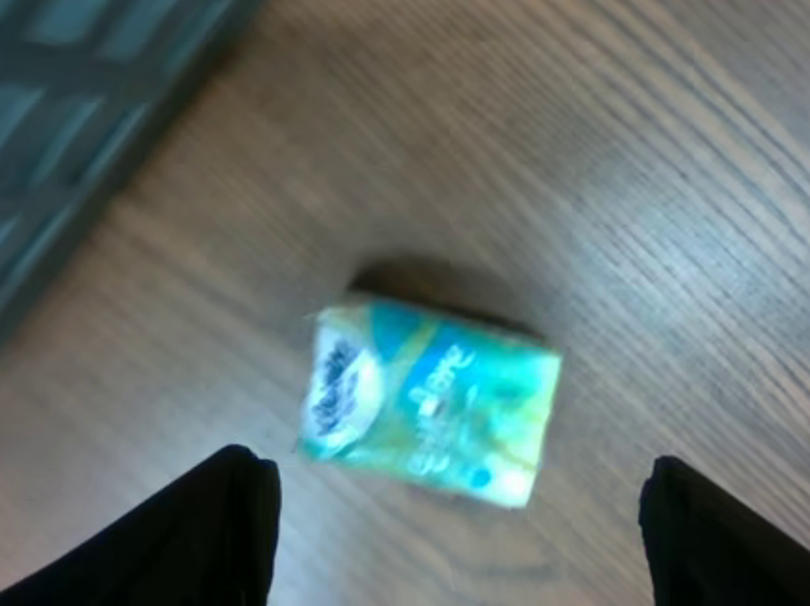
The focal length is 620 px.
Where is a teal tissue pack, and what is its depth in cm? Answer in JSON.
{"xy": [431, 397], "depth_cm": 18.8}
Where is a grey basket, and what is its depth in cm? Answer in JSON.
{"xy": [37, 31], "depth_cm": 11.2}
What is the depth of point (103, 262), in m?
0.22
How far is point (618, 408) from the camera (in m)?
0.21
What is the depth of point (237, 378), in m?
0.22
